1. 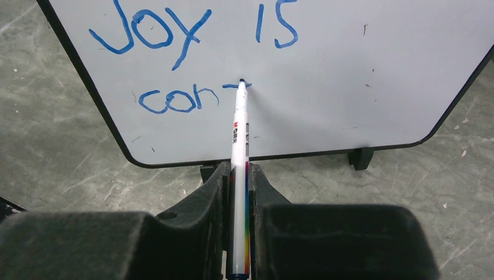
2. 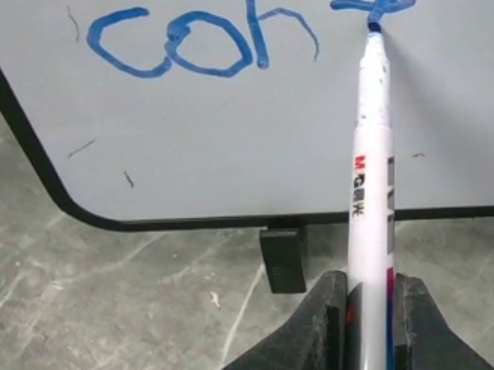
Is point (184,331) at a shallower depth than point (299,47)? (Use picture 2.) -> no
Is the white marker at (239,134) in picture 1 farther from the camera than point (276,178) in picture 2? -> no
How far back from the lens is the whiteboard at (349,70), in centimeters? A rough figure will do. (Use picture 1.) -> 18
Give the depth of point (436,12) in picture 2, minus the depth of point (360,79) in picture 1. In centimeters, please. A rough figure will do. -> -3
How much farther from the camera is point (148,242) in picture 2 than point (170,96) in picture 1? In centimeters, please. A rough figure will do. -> 8
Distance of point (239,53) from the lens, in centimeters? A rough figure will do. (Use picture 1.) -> 17
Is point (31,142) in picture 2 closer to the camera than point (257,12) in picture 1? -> no
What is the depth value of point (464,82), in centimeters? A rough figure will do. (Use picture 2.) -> 18
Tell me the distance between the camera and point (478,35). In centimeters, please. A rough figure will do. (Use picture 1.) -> 17
